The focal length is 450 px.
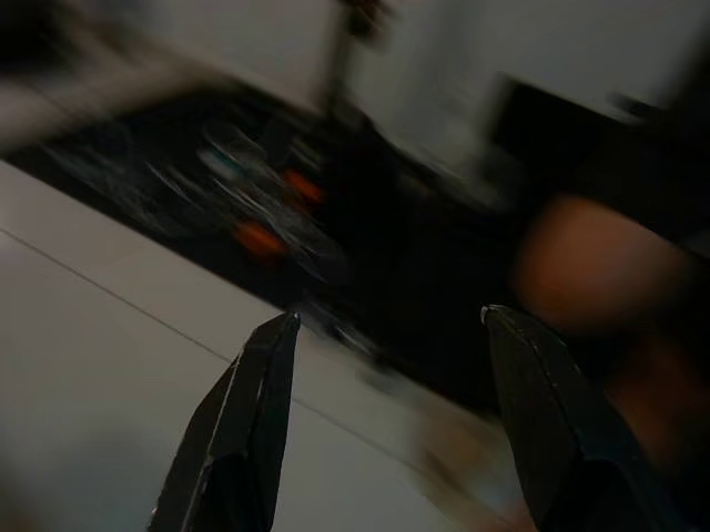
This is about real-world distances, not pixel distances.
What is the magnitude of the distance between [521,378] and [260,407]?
51mm

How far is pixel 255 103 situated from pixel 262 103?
1.2 centimetres

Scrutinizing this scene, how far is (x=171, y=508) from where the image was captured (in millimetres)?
62

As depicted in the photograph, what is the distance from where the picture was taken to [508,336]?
0.317 ft

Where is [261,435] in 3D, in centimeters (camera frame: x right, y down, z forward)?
(-1.5, 2.9, 7.5)

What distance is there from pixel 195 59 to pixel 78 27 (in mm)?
231

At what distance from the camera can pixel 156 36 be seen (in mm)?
824

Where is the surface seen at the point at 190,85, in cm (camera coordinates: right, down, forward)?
(-29.9, -31.8, 82.7)

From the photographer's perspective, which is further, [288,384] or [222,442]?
[288,384]

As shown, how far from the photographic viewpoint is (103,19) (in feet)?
2.730

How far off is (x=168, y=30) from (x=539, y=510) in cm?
94.1

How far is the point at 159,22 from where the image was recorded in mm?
814

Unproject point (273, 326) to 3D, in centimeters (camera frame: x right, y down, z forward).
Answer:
(-1.8, 1.5, 9.9)

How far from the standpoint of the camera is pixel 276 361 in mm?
88

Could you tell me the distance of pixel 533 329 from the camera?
9.4 centimetres

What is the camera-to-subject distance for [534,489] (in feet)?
0.271

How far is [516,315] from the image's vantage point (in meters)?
0.100
